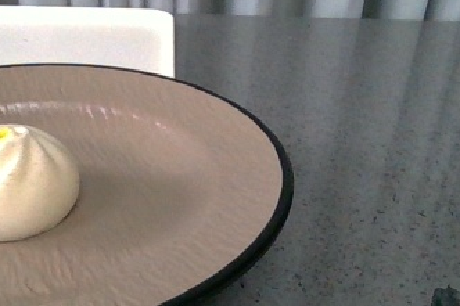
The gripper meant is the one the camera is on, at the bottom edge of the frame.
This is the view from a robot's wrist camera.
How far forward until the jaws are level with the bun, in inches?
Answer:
Estimated 4.2 inches.
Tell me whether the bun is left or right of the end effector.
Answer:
Left, judging by the image.
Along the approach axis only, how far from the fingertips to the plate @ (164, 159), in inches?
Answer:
It's 6.5 inches.
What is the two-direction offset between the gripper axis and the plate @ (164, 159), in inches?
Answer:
Move the gripper 0.1 inches left and 2.3 inches down.
